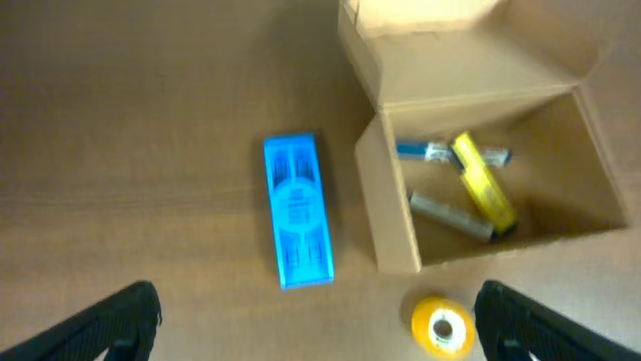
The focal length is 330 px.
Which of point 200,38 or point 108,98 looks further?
point 200,38

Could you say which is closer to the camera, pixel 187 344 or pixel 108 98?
pixel 187 344

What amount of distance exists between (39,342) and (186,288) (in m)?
0.275

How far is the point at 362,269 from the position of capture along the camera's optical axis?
0.335 m

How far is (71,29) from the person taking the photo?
363 mm

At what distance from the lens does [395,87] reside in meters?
0.287

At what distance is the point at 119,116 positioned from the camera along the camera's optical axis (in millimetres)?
345

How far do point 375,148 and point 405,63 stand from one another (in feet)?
0.311

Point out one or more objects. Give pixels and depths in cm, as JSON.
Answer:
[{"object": "blue case", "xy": [298, 210], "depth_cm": 31.6}, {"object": "tape roll", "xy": [442, 324], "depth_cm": 33.1}]

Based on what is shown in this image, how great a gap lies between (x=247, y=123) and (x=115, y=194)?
15.2 centimetres

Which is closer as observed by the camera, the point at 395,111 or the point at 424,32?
the point at 395,111

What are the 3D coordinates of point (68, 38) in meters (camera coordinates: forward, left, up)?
(0.360, 0.283, 0.159)

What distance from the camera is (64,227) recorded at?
12.37 inches

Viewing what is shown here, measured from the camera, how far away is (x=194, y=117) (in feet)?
1.162

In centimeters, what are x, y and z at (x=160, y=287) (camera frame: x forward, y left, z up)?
(31.1, 15.5, -10.2)

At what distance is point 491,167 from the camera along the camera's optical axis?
0.373m

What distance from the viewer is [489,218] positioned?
34.9cm

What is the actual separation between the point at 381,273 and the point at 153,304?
0.273 metres
